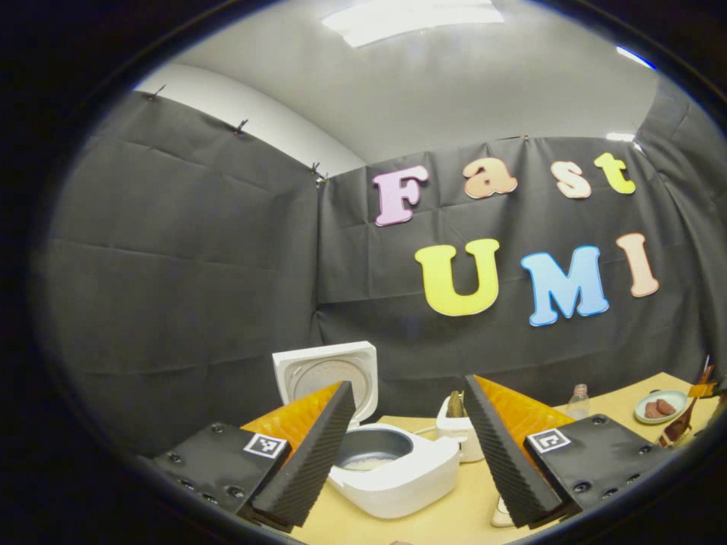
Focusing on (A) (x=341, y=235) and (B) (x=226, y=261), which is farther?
(A) (x=341, y=235)

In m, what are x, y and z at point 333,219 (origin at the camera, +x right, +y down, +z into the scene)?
(-0.173, -0.336, 1.318)

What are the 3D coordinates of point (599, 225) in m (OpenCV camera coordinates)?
(0.953, -0.231, 0.620)

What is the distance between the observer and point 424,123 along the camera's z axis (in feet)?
6.699

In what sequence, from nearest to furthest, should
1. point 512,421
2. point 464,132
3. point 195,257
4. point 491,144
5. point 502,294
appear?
point 512,421, point 195,257, point 502,294, point 491,144, point 464,132

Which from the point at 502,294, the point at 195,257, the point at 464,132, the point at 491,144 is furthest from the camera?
the point at 464,132

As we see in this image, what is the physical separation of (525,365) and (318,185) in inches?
61.96

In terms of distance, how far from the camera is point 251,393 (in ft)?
2.529

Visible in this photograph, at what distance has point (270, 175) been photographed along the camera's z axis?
1119 millimetres

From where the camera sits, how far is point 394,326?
99.9 centimetres

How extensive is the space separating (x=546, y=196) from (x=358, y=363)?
1034 mm

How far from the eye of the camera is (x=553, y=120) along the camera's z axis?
1303mm

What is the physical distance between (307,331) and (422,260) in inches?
25.96

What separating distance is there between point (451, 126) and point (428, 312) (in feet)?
7.438

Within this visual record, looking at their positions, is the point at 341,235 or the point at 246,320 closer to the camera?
the point at 246,320

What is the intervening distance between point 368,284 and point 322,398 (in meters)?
0.983

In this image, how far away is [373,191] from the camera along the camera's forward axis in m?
1.238

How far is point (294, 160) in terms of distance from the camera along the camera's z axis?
1306 millimetres

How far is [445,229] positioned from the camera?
990mm

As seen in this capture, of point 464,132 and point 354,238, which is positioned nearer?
point 354,238

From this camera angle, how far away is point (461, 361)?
84.5 cm

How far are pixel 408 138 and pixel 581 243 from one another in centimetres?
236.1

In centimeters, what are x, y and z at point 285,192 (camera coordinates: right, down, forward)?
(-43.2, -48.3, 120.1)
